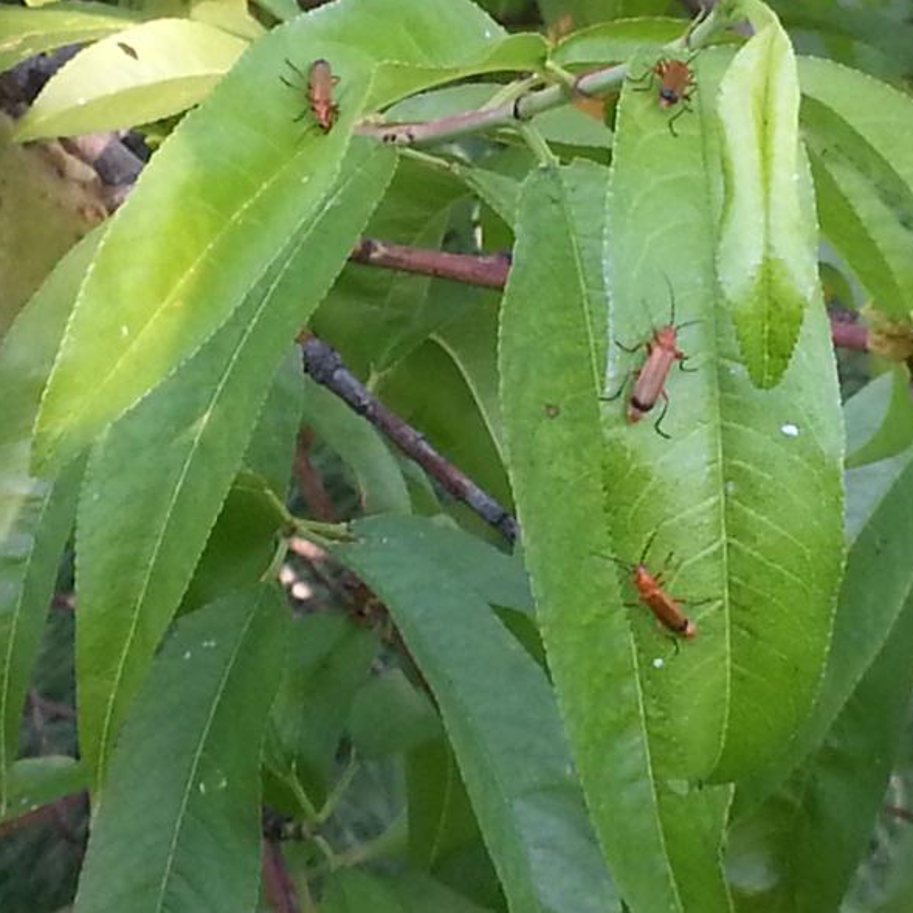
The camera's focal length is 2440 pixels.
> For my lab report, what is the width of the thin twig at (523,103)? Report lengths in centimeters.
0.4
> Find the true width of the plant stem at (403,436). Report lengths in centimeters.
0.5
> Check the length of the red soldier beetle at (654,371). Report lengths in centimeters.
2.1
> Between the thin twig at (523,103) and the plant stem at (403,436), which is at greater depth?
plant stem
